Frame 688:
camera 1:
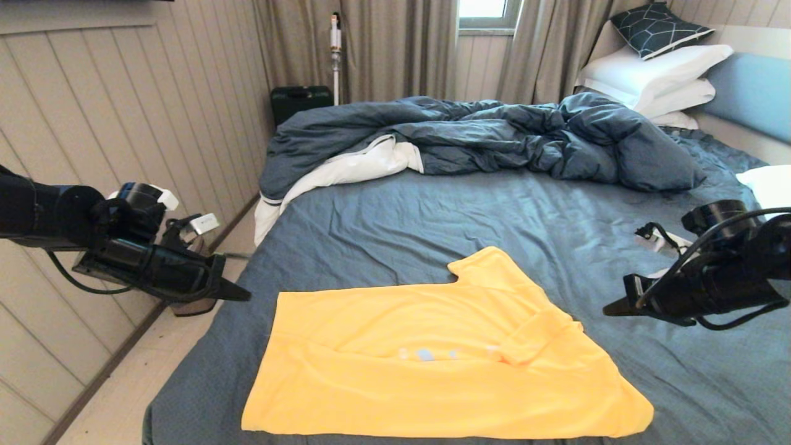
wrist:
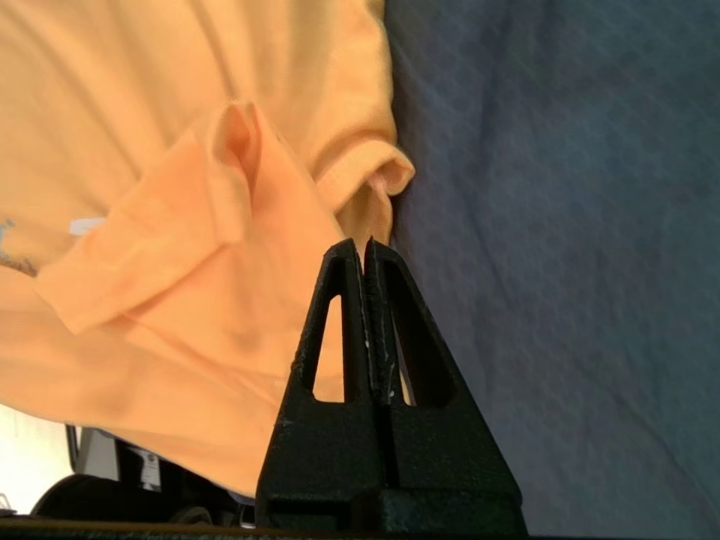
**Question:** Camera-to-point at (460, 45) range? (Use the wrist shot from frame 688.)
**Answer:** 20.0 centimeters

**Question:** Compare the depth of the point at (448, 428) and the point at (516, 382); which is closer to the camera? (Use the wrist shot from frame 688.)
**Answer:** the point at (448, 428)

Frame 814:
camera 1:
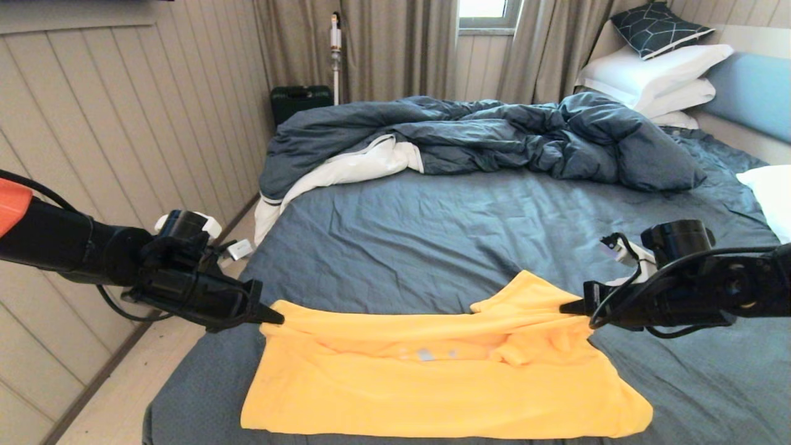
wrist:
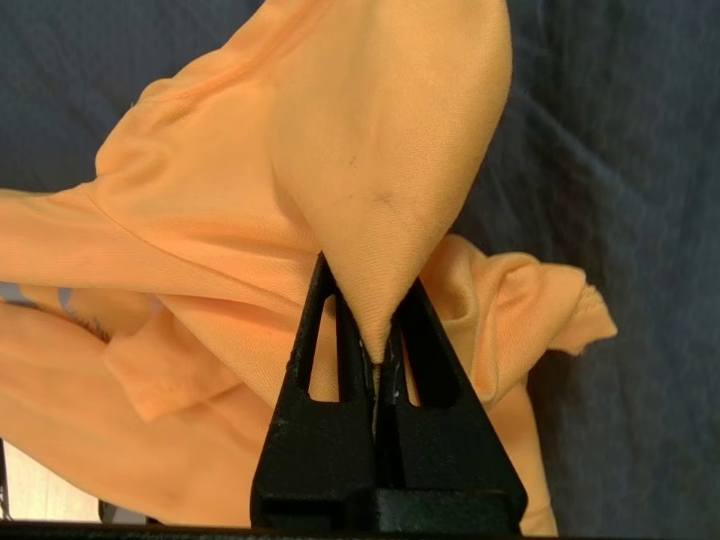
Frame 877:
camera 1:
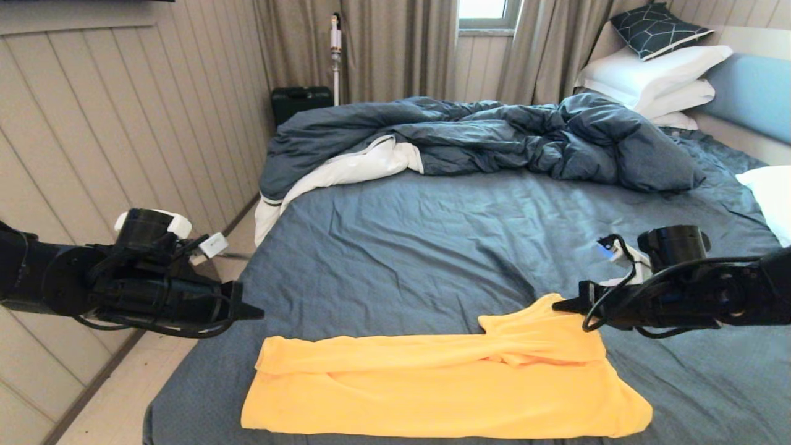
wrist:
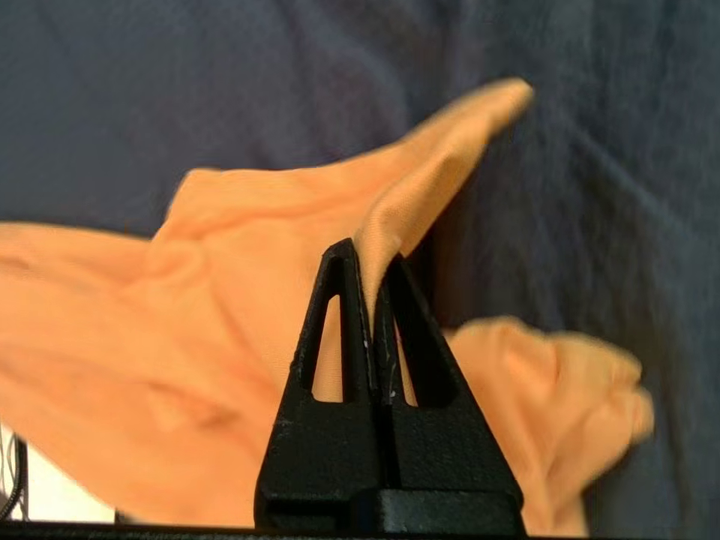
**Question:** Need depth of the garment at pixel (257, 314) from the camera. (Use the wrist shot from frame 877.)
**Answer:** 18.0 centimeters

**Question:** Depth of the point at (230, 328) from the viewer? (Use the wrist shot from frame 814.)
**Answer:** 17.1 centimeters

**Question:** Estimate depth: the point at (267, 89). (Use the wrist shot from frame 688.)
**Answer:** 18.7 centimeters

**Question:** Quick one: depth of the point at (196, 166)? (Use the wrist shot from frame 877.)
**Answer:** 25.5 centimeters

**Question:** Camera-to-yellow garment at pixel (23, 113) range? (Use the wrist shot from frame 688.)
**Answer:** 24.6 centimeters

